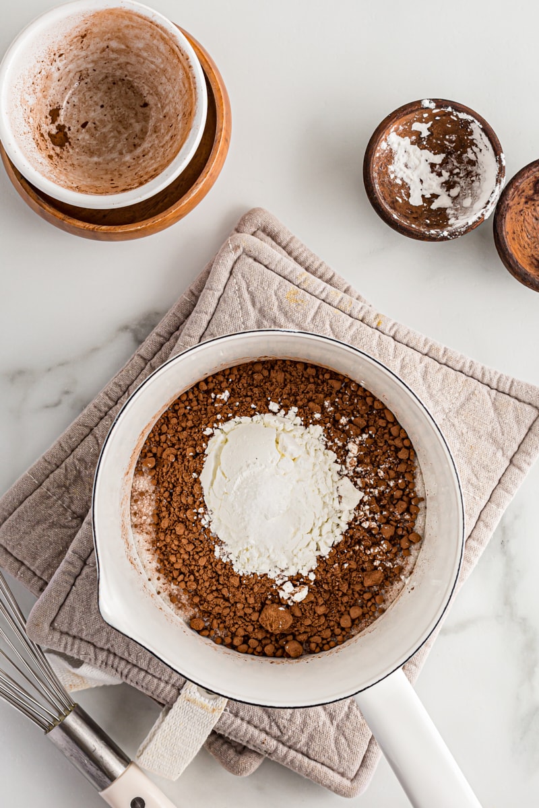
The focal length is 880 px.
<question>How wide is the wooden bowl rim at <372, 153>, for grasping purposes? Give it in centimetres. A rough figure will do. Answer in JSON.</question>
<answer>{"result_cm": 7}</answer>
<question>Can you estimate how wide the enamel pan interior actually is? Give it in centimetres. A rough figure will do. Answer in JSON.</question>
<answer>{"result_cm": 16}</answer>
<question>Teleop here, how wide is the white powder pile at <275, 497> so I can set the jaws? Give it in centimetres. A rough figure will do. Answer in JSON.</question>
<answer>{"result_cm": 8}</answer>
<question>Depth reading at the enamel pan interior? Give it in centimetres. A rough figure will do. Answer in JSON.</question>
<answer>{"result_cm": 37}</answer>
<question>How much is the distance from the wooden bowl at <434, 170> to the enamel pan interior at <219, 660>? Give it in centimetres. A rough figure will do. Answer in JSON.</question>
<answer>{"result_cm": 26}</answer>
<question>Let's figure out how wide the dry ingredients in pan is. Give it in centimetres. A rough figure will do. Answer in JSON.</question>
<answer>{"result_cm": 13}</answer>
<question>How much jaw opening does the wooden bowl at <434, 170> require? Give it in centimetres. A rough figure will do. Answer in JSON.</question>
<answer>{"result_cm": 7}</answer>
